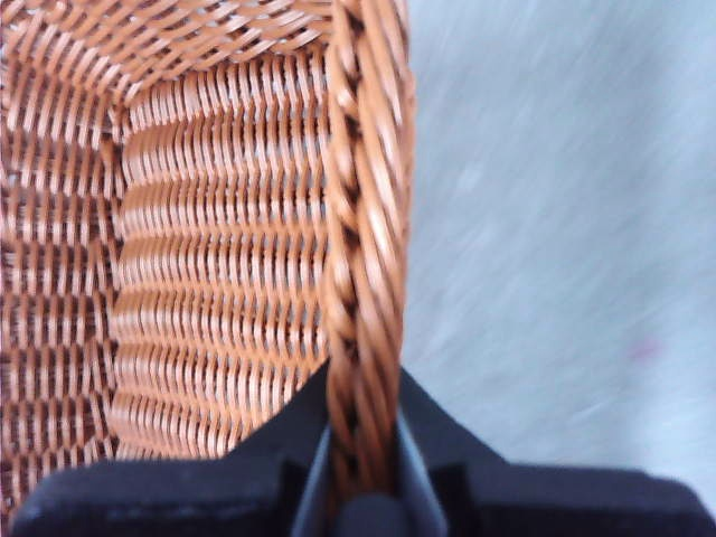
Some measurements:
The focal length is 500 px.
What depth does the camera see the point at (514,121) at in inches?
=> 10.9 in
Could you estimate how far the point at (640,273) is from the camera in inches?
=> 9.7 in
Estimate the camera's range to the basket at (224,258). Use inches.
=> 8.2 in
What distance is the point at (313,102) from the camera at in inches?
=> 7.7 in
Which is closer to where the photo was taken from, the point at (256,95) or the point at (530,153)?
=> the point at (256,95)
